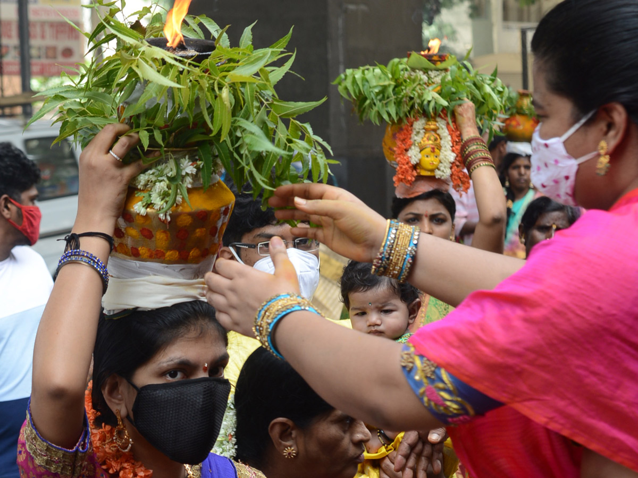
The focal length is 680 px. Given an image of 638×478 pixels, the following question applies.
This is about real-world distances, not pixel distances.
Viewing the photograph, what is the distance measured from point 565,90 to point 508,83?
9.50 metres

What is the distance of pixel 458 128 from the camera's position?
407cm

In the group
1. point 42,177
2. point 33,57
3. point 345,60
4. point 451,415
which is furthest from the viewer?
point 33,57

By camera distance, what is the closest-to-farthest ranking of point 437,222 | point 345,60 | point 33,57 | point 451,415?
point 451,415, point 437,222, point 345,60, point 33,57

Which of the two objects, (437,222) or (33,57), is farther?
(33,57)

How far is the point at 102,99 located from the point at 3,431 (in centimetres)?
219

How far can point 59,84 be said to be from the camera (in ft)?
6.63

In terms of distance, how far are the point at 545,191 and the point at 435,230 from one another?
2588 millimetres

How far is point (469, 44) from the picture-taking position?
36.0ft

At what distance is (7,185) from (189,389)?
8.77 ft

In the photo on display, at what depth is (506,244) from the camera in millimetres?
6496

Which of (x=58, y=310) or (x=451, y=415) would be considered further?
(x=58, y=310)

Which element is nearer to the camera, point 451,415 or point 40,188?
point 451,415

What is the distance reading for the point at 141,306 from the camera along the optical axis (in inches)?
79.6

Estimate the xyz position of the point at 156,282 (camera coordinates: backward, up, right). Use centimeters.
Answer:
(-200, -13, -48)

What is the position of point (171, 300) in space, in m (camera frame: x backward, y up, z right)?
(-2.03, -0.18, -0.44)

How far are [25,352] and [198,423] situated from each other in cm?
177

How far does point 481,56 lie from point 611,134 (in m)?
10.1

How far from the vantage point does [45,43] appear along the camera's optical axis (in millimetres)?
9500

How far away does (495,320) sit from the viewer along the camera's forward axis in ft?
4.59

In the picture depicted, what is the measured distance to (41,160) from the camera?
7.77 metres

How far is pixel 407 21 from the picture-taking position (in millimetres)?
6469

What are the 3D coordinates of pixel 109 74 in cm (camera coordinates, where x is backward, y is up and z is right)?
(-180, 44, -55)
